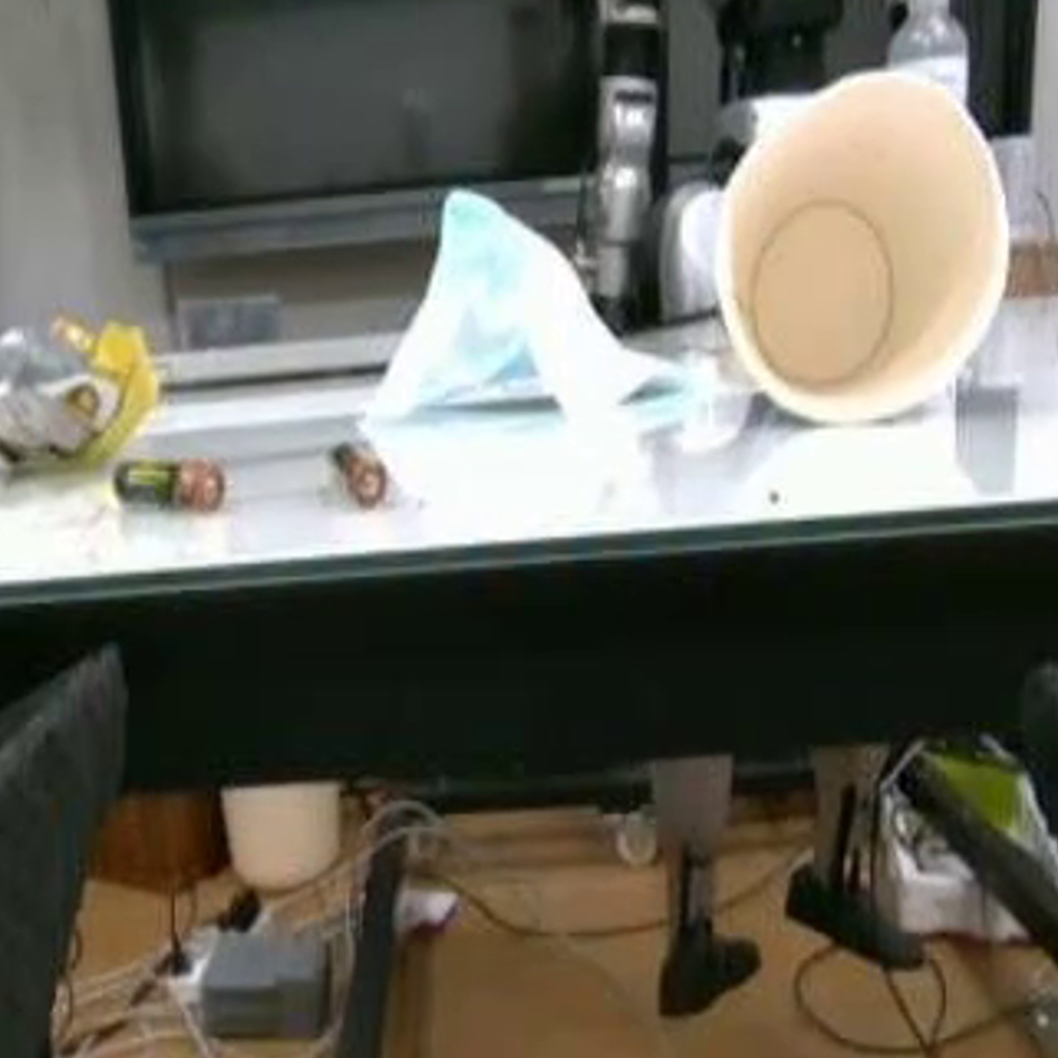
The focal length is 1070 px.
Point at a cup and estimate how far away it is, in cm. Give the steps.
Pixel: (842, 199)
Edges: (717, 272), (1006, 224)
Span in pixels = sqrt((1006 - 717)^2 + (272 - 224)^2) = 293 px
Physical span: about 9.2 cm
Depth = focal length * physical span / span in pixels = 1070 * 9.2 / 293 = 33.6 cm
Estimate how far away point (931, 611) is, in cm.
25.0
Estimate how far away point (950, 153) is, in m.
0.348
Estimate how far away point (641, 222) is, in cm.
112.1
